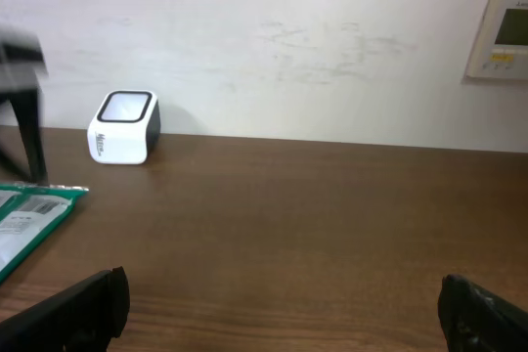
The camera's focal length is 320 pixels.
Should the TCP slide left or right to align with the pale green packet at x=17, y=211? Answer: Left.
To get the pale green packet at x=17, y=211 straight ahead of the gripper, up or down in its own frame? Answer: Down.
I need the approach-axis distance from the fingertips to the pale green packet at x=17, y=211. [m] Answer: 0.241 m.
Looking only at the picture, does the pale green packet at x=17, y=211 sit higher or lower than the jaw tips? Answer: Higher.
